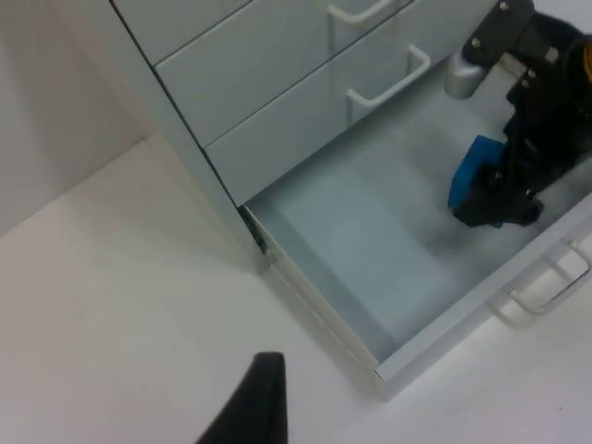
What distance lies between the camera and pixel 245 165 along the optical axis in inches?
17.27

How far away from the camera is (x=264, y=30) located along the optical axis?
1.213 ft

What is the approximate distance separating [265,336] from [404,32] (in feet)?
0.92

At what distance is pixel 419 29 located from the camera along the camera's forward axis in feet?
1.50

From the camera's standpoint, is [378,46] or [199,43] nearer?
[199,43]

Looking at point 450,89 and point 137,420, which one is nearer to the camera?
point 450,89

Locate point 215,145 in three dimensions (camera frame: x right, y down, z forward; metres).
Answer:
(-0.060, -0.062, 0.409)

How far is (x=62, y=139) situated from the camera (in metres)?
0.60

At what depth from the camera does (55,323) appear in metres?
0.56

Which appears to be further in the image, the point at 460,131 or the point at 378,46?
the point at 460,131

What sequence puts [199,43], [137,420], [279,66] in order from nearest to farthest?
[199,43] < [279,66] < [137,420]

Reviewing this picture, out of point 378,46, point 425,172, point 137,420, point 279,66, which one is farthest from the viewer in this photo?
point 425,172

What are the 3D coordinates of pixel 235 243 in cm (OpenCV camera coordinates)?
(-5.7, 1.0, 50.4)

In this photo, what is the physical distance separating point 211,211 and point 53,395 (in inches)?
8.95

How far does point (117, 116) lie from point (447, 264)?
0.39m

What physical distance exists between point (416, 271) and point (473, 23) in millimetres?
220

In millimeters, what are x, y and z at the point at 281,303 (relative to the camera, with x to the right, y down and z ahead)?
(-17, 65, 518)

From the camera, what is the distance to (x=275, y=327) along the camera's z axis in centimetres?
50.6

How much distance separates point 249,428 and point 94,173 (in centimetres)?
60.5

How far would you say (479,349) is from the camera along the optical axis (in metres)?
0.46

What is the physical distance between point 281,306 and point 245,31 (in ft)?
0.82

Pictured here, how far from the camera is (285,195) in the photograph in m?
0.58

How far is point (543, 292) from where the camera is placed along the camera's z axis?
468 mm
